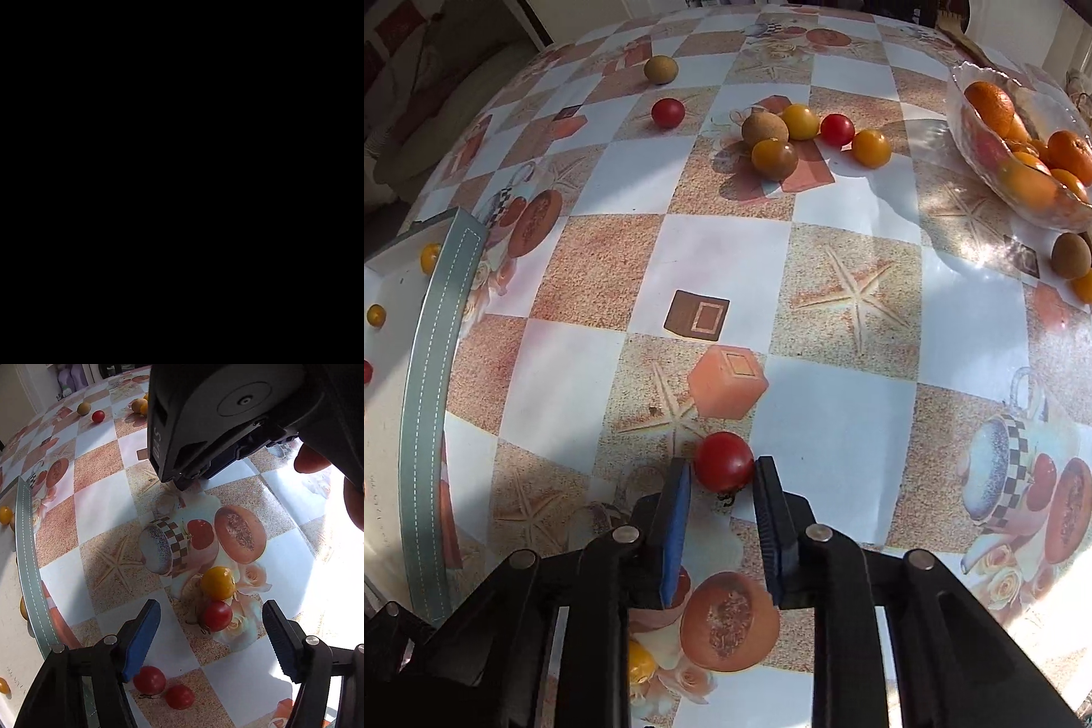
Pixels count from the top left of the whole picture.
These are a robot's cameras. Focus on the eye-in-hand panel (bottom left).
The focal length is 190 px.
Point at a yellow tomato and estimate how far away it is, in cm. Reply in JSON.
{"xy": [218, 583], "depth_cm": 12.4}
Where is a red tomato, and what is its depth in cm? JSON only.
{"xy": [216, 615], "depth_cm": 11.7}
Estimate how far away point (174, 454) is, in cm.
6.7
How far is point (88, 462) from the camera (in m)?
0.176
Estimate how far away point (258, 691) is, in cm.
11.6
